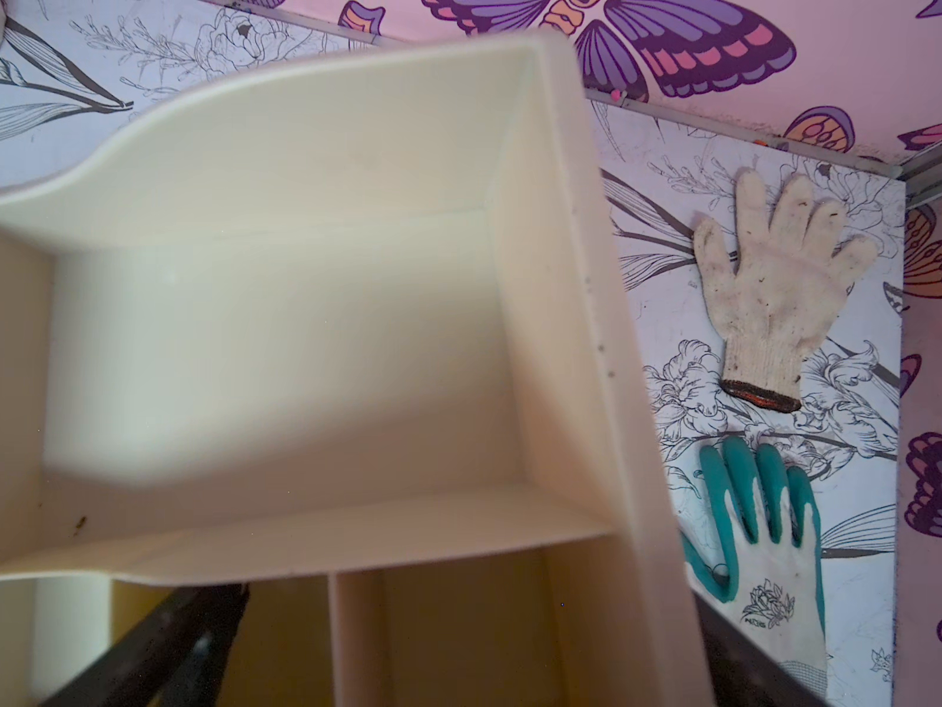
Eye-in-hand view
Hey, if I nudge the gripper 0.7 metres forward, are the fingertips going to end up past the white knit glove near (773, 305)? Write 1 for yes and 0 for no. 1
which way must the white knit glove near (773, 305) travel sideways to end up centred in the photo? left
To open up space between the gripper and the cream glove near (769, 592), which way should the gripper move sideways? left
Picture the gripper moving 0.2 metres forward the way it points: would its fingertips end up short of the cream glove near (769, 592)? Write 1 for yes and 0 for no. 0
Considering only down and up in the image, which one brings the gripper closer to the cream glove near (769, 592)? down
